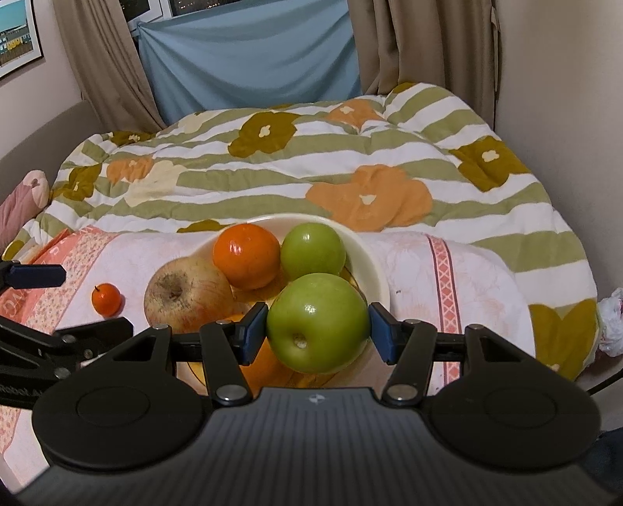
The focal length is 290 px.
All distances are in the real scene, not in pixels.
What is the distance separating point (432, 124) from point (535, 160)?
438 mm

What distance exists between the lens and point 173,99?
1383 mm

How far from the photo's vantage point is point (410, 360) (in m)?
0.072

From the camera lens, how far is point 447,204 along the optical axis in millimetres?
570

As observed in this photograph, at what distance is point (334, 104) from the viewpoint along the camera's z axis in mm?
1130

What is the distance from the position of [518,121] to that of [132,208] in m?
1.449

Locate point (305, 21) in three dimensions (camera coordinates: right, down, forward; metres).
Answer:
(-0.044, -1.018, 1.082)

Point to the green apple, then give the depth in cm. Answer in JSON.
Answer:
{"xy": [317, 322], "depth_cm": 11.5}

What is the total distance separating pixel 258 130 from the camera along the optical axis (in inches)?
36.13

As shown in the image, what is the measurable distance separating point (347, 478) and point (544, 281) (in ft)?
1.696

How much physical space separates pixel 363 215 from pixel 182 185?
54.9cm

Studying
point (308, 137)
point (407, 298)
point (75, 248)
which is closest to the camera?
point (407, 298)

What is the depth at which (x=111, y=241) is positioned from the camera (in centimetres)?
37.5

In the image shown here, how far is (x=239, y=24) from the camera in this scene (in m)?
1.098

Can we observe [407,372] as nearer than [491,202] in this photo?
Yes

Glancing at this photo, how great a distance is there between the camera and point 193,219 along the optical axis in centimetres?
71.3

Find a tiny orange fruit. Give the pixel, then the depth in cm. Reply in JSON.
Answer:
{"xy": [106, 299], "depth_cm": 25.7}

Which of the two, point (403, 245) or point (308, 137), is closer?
point (403, 245)

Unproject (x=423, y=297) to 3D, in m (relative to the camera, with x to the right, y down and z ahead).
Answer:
(0.092, 0.050, 0.234)
